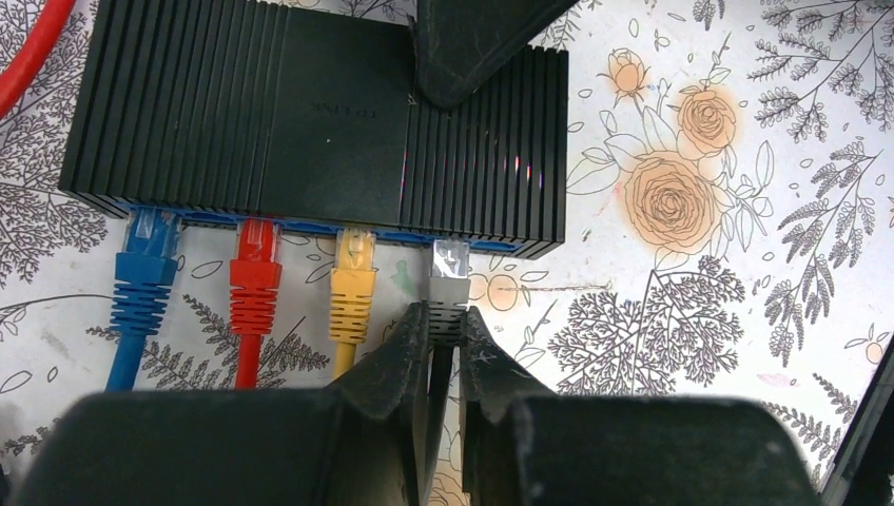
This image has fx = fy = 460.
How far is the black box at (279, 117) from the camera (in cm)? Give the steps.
Real span ≈ 13.7 cm
Opposite edges: (79, 98), (565, 146)
Span in the image = √((565 - 79)² + (146 - 98)²) = 488 px
Depth = focal length × real span / span in the image = 460 × 13.7 / 488 = 12.9 cm
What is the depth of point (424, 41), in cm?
12.4
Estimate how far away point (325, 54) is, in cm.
13.5
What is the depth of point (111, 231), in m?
0.141
